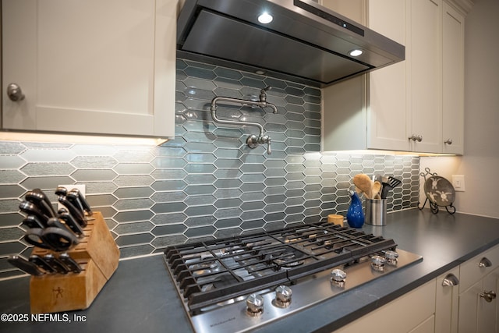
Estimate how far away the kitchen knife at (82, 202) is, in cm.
76.5
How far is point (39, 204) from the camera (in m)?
0.594
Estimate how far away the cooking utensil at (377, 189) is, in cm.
147.9
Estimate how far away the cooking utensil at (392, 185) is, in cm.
150.9
